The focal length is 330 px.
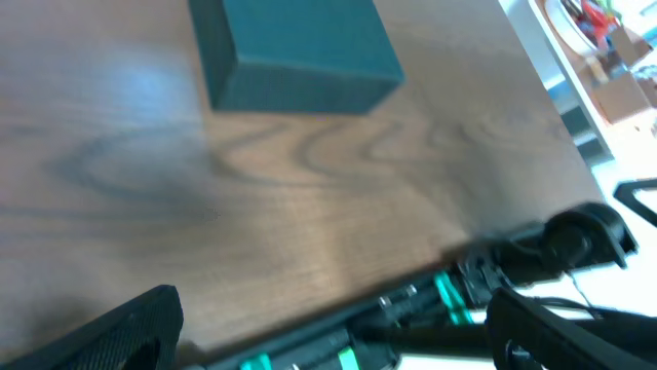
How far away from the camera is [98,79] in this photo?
29.2 centimetres

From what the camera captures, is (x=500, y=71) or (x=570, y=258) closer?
(x=570, y=258)

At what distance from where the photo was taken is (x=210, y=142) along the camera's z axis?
0.327m

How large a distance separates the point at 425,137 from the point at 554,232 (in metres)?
0.217

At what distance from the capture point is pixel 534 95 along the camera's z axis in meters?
0.807

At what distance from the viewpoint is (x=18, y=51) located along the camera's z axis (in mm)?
268

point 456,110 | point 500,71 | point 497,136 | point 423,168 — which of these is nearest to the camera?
point 423,168

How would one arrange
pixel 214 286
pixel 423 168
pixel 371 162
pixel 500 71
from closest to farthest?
pixel 214 286, pixel 371 162, pixel 423 168, pixel 500 71

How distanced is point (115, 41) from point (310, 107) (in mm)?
201

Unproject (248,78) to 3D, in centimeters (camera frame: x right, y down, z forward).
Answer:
(-7.3, -9.6, 30.0)

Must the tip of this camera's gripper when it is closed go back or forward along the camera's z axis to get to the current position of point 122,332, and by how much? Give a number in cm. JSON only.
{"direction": "back", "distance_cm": 2.3}

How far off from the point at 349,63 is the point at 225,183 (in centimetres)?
17.4

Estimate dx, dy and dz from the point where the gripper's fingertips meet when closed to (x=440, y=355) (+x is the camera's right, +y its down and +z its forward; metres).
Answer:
(0.083, 0.093, 0.151)

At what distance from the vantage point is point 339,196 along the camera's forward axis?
38.4 cm

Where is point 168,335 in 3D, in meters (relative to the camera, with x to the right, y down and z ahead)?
(-0.044, 0.041, 0.090)

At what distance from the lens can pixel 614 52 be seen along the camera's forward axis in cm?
112.8

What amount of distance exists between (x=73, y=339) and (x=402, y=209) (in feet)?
1.292

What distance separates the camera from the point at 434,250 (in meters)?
0.433

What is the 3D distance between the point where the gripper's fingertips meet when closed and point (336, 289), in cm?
25.4

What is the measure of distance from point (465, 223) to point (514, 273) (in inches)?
3.65

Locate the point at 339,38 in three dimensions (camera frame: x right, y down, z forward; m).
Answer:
(0.009, -0.154, 0.349)

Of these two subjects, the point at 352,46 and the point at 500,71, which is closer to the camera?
the point at 352,46

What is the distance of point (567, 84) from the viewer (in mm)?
1128

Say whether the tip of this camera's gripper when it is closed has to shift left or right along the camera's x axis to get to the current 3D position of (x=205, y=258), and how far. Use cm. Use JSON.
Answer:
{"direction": "left", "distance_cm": 10.6}

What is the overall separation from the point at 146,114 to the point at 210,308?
18.3 centimetres

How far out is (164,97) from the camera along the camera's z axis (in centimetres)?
31.8

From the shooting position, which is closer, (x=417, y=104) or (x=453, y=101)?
(x=417, y=104)
